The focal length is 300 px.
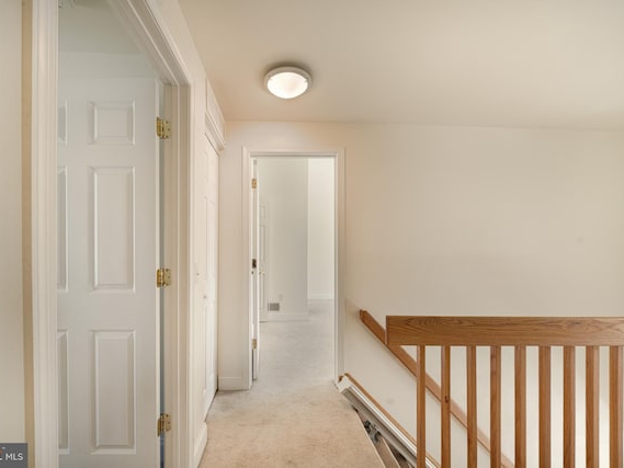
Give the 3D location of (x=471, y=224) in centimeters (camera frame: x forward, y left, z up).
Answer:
(267, -139, 9)

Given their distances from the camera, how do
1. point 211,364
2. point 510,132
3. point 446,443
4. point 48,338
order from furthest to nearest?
point 510,132 > point 211,364 > point 446,443 > point 48,338

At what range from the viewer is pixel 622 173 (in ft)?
9.11

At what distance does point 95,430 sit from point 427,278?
7.99ft

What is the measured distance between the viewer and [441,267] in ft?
8.66

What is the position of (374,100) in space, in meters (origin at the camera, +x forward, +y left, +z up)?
(2.24, -0.46, 0.99)

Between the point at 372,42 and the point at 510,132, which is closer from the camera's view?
the point at 372,42

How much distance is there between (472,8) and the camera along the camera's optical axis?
1419mm

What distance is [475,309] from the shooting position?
2646 millimetres

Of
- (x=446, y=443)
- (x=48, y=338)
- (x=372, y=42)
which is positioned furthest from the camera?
(x=372, y=42)

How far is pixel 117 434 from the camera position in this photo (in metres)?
1.40

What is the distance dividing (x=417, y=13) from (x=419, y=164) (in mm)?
1340

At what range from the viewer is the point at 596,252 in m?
2.75

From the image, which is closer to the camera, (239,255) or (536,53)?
(536,53)

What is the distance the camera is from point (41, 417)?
21.4 inches

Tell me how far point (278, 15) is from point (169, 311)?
1541 mm

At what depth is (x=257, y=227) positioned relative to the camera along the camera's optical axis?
8.86 feet

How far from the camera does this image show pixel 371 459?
66.8 inches

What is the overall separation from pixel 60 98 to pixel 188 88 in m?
0.59

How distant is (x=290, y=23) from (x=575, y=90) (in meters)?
2.01

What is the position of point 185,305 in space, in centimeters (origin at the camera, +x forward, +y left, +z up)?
(144, 62, -35)

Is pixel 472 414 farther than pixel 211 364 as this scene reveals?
No

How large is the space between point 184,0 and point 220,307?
2.02 meters
